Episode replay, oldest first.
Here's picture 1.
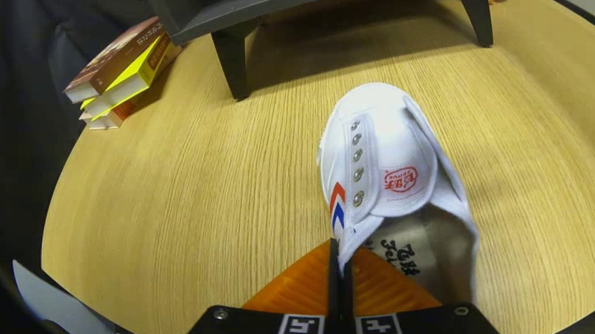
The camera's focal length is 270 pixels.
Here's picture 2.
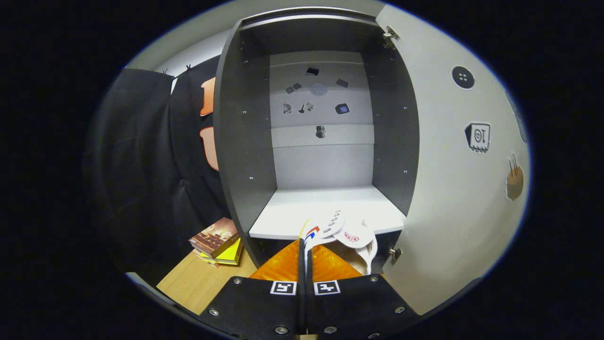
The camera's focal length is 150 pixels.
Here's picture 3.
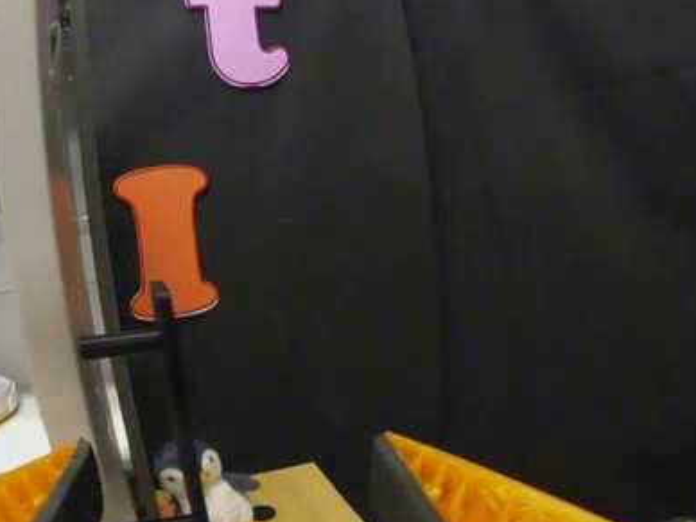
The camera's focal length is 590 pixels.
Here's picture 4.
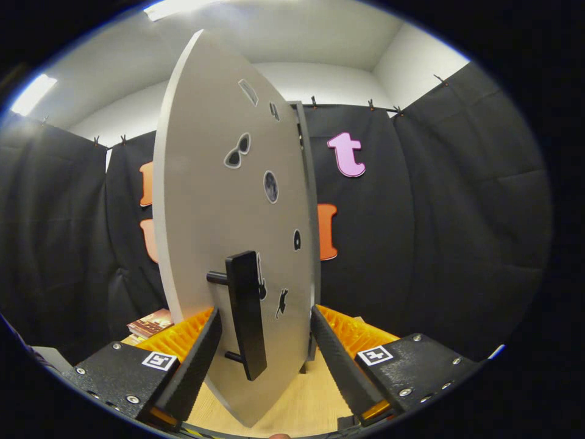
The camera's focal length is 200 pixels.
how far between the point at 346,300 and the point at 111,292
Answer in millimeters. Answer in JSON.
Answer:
{"answer_mm": 1341}
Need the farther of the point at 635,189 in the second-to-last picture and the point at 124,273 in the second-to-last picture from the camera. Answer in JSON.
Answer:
{"answer": "point at 124,273 in the second-to-last picture"}
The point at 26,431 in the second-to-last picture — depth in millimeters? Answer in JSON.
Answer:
{"answer_mm": 584}
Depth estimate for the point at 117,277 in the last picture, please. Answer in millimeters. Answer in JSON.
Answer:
{"answer_mm": 790}
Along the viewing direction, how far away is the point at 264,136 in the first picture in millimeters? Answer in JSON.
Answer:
{"answer_mm": 285}
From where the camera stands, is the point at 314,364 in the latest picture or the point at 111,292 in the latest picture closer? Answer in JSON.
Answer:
{"answer": "point at 314,364 in the latest picture"}
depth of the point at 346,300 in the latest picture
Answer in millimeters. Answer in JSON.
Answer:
{"answer_mm": 936}
